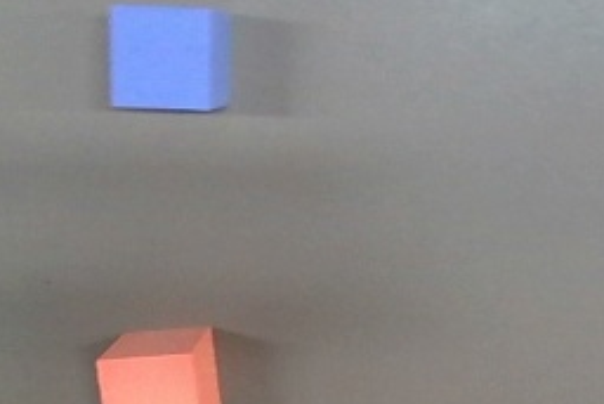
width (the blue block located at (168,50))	70 millimetres.
